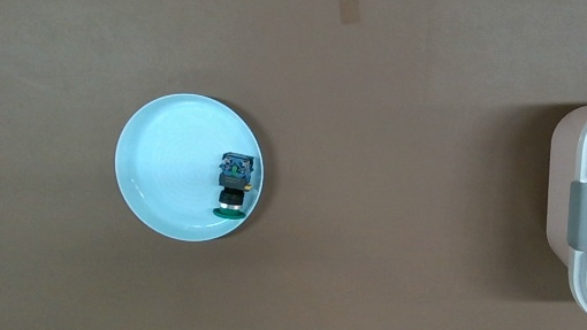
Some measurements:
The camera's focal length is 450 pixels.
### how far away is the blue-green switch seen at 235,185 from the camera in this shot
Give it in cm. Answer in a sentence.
The blue-green switch seen at 235,185 appears at a camera distance of 53.8 cm.

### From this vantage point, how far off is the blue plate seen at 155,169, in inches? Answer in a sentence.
The camera sees the blue plate seen at 155,169 at a depth of 22.2 in.

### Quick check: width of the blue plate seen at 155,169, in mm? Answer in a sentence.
The true width of the blue plate seen at 155,169 is 186 mm.

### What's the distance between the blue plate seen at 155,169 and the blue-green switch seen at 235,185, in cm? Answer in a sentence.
The segment joining the blue plate seen at 155,169 and the blue-green switch seen at 235,185 has a length of 11.3 cm.

